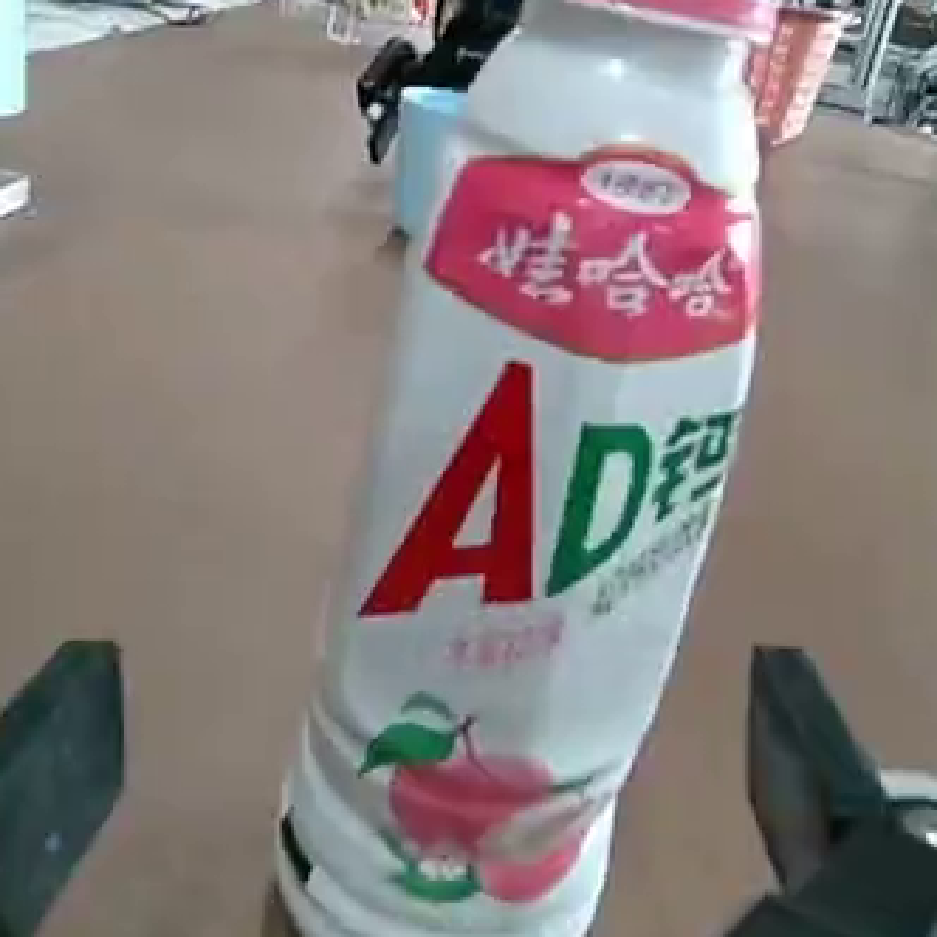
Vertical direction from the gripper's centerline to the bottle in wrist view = up
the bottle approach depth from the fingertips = 1 cm
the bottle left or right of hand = right
